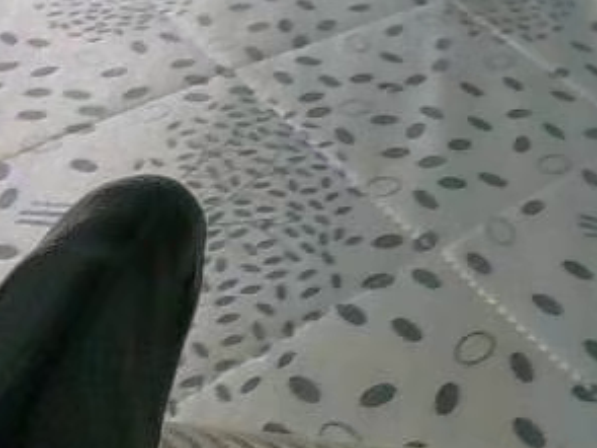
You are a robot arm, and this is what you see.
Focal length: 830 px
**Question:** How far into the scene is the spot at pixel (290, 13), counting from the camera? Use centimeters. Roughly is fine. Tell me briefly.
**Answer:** Close to 31 cm.

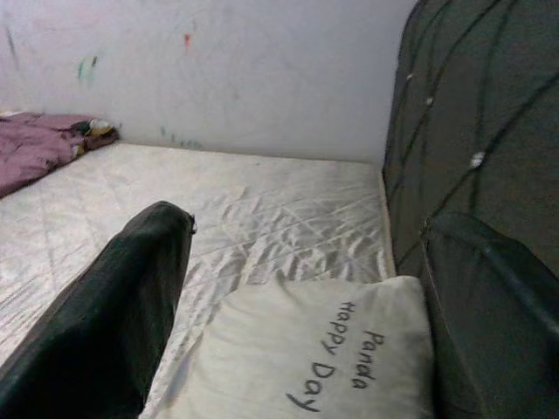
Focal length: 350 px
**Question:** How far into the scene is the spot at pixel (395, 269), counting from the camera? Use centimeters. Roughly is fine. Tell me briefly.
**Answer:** Close to 73 cm.

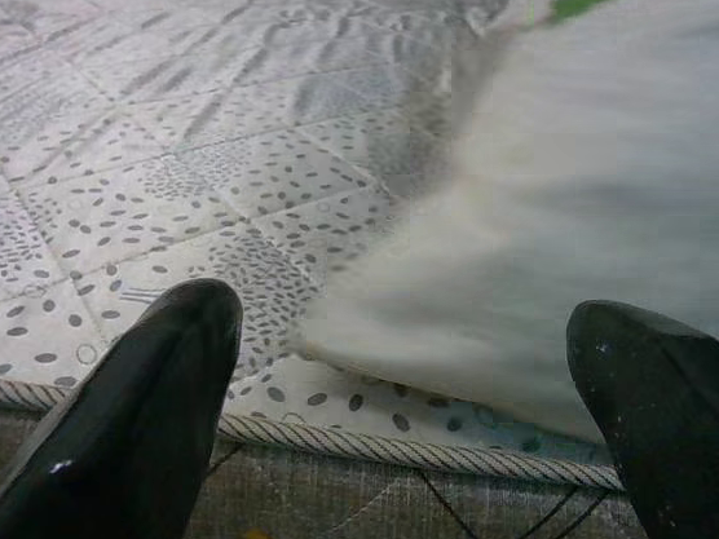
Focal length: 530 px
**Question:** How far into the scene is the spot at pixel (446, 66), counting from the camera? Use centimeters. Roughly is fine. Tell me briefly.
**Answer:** Close to 59 cm.

